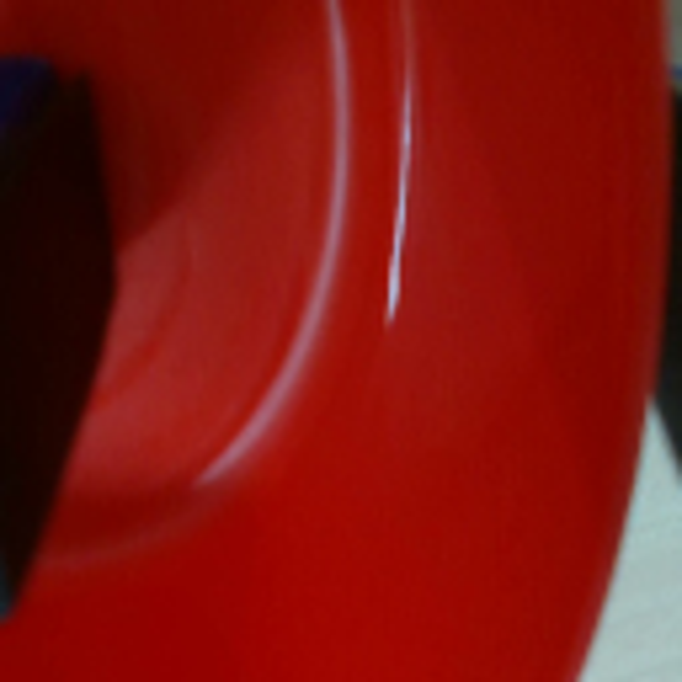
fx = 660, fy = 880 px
Estimate the camera's range to the point at (631, 631). Give it in m. -> 0.107 m
